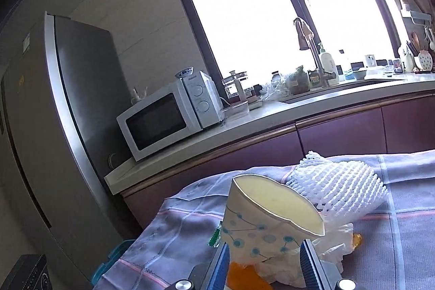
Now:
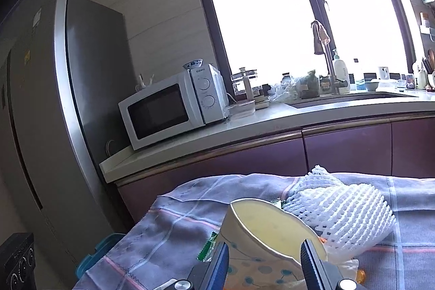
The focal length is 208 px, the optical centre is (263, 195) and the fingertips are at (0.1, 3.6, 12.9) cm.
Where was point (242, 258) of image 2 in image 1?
[248, 229]
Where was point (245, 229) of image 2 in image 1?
[246, 198]
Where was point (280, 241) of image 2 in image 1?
[281, 211]
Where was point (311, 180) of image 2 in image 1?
[305, 163]
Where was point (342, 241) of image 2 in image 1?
[336, 208]
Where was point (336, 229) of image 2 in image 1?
[329, 198]
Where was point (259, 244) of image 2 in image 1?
[261, 209]
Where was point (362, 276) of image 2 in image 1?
[359, 239]
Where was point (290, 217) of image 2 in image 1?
[287, 189]
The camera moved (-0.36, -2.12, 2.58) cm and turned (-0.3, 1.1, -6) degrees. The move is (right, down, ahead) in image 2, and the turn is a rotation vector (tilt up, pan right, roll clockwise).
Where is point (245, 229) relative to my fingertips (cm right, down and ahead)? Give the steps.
In image 1: (246, 198)
Lens distortion: small
Without the rotation = (246, 198) rotated by (0.3, -1.1, 6) degrees = (242, 195)
Disparity in y = 195 - 229 = -34 px
Pixels from centre = 195 - 195 = 0 px
Depth = (focal length × move down - pixels from centre × move ahead) / disparity = (208 × (-2.12) - 0 × 2.58) / (-34) = (-440.96 - 0) / (-34) = -440.96 / (-34) = 13.0 cm
Right of the camera = (x - centre x) × depth / focal length = (245 - 263) × 13.0 / 208 = -1.1 cm
Down from the camera = (y - centre y) × depth / focal length = (229 - 195) × 13.0 / 208 = 2.1 cm
Offset = (right, down, depth) - fingertips = (-1.1, 2.1, 13.0) - (0.1, 3.6, 12.9) = (-1.2, -1.5, 0.1) cm
If I closed now, would that point be between the fingertips? maybe
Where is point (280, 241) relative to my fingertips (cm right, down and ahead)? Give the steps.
In image 1: (281, 211)
Lens distortion: small
Without the rotation = (281, 211) rotated by (0.3, -1.1, 6) degrees = (275, 211)
Disparity in y = 211 - 241 = -30 px
Pixels from centre = 211 - 195 = 16 px
Depth = (focal length × move down - pixels from centre × move ahead) / disparity = (208 × (-2.12) - 16 × 2.58) / (-30) = (-440.96 - 41.28) / (-30) = -482.24 / (-30) = 16.1 cm
Right of the camera = (x - centre x) × depth / focal length = (280 - 263) × 16.1 / 208 = 1.3 cm
Down from the camera = (y - centre y) × depth / focal length = (241 - 195) × 16.1 / 208 = 3.6 cm
Offset = (right, down, depth) - fingertips = (1.3, 3.6, 16.1) - (0.1, 3.6, 12.9) = (1.2, 0.0, 3.2) cm
If I closed now, would that point be between the fingertips? no
